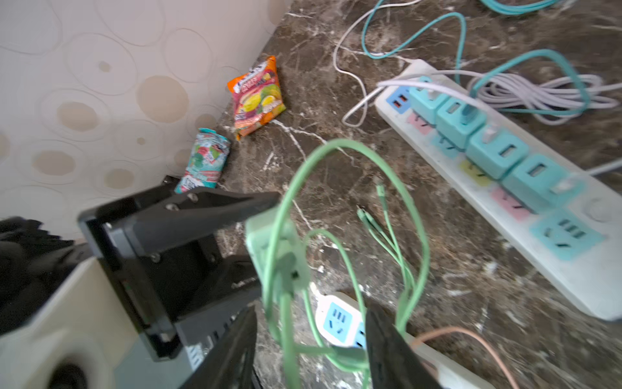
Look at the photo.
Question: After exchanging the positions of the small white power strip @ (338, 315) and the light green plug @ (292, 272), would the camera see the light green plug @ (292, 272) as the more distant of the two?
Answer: Yes.

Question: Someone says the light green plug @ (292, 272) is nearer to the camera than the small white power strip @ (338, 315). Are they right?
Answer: Yes.

